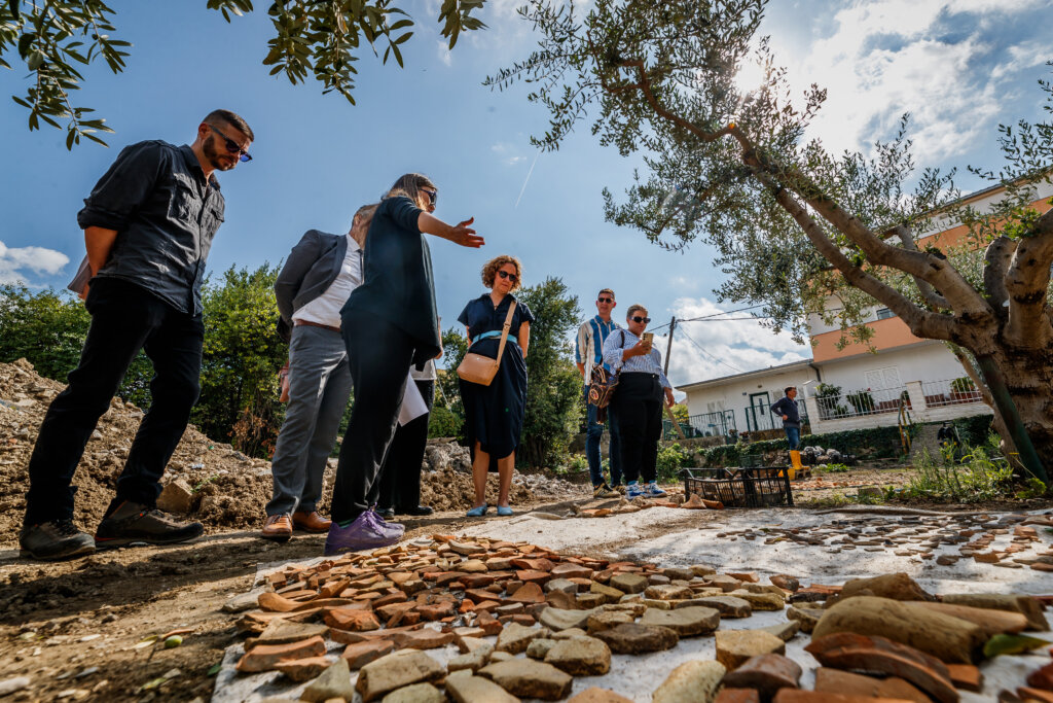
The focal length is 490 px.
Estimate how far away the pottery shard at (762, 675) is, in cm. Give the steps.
Edges: (725, 687), (784, 656)
True size ≈ 10.5 cm
Size in pixels = √((784 - 725)² + (687 - 656)²) = 67 px
Depth = focal length · true size / size in pixels = 490 · 10.5 / 67 = 76.8 cm
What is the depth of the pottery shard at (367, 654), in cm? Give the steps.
Edges: (348, 664), (392, 640)
True size ≈ 10.7 cm
Size in pixels = √((392 - 348)² + (664 - 640)²) = 50 px
Depth = focal length · true size / size in pixels = 490 · 10.7 / 50 = 104.9 cm
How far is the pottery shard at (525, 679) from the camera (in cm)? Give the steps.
Edges: (479, 670), (571, 686)
True size ≈ 16.7 cm
Size in pixels = √((571 - 479)² + (686 - 670)²) = 93 px
Depth = focal length · true size / size in pixels = 490 · 16.7 / 93 = 88.0 cm
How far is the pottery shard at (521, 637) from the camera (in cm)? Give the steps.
Edges: (502, 627), (547, 634)
True size ≈ 9.9 cm
Size in pixels = √((547 - 502)² + (634 - 627)²) = 46 px
Depth = focal length · true size / size in pixels = 490 · 9.9 / 46 = 105.5 cm
